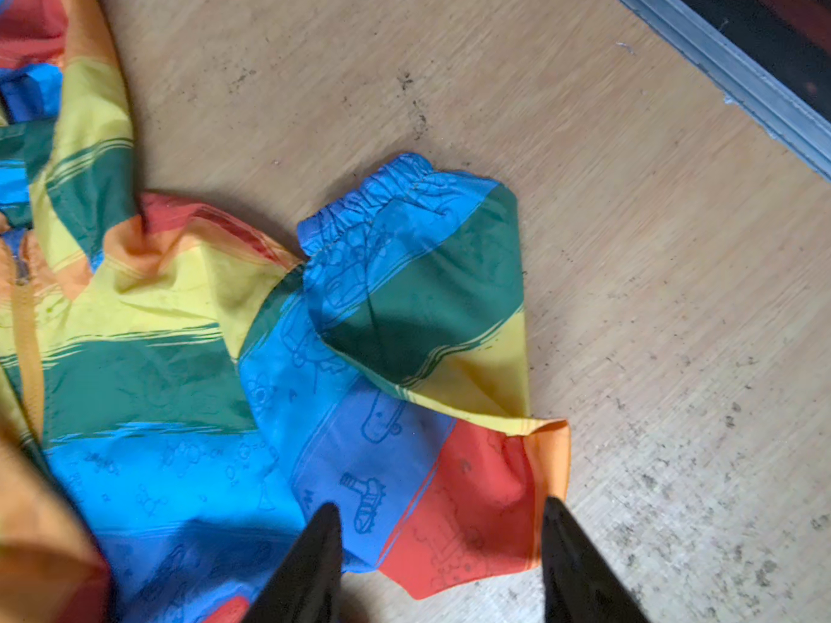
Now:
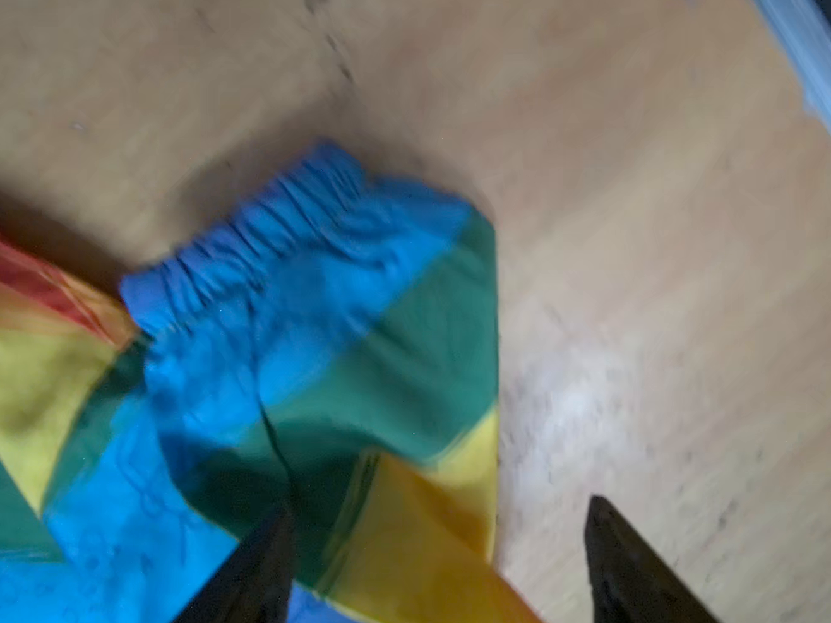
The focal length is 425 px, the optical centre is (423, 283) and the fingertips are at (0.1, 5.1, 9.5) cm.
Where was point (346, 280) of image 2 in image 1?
[420, 219]
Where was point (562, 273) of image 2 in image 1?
[566, 225]
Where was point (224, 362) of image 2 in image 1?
[349, 265]
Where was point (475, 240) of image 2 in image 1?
[501, 197]
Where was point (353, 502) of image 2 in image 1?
[425, 371]
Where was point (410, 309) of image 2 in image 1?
[460, 240]
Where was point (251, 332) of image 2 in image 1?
[365, 248]
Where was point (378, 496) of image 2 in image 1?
[439, 371]
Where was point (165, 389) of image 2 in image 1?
[314, 286]
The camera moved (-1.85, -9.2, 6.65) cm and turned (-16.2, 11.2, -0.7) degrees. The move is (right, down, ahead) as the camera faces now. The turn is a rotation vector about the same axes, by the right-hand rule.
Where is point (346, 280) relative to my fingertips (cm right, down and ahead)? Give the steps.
In image 1: (420, 219)
Lens distortion: small
Corrected for the turn = (420, 219) rotated by (16.2, -11.2, 0.7) degrees = (333, 83)
Disparity in y = 83 - 280 = -197 px
Pixels from centre = 83 - 283 = -200 px
Depth = (focal length * move down - pixels from centre * move ahead) / disparity = (425 * (-9.2) - (-200) * 6.65) / (-197) = (-3910 - (-1330)) / (-197) = -2580 / (-197) = 13.1 cm
Right of the camera = (x - centre x) * depth / focal length = (346 - 423) * 13.1 / 425 = -2.4 cm
Down from the camera = (y - centre y) * depth / focal length = (280 - 283) * 13.1 / 425 = -0.1 cm
From the fingertips = (right, down, depth) - fingertips = (-2.4, -0.1, 13.1) - (0.1, 5.1, 9.5) = (-2.5, -5.2, 3.6) cm
Between the fingers? no
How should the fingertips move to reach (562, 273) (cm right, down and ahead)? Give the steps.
In image 1: (566, 225)
Lens distortion: small
Corrected for the turn = (566, 225) rotated by (16.2, -11.2, 0.7) degrees = (487, 101)
Disparity in y = 101 - 273 = -172 px
Pixels from centre = 101 - 283 = -182 px
Depth = (focal length * move down - pixels from centre * move ahead) / disparity = (425 * (-9.2) - (-182) * 6.65) / (-172) = (-3910 - (-1210.3)) / (-172) = -2699.7 / (-172) = 15.7 cm
Right of the camera = (x - centre x) * depth / focal length = (562 - 423) * 15.7 / 425 = 5.1 cm
Down from the camera = (y - centre y) * depth / focal length = (273 - 283) * 15.7 / 425 = -0.4 cm
From the fingertips = (right, down, depth) - fingertips = (5.1, -0.4, 15.7) - (0.1, 5.1, 9.5) = (5.0, -5.5, 6.2) cm
Between the fingers? no
